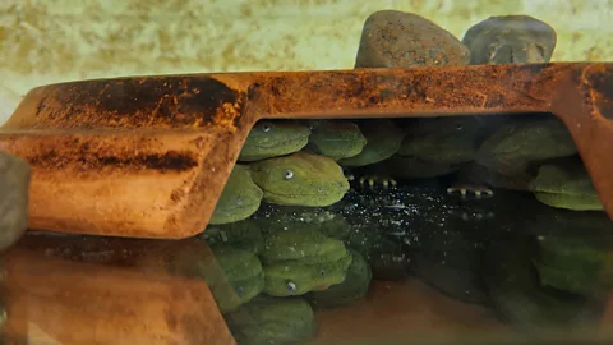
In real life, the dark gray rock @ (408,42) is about five centimetres long.
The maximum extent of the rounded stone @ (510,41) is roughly five centimetres.
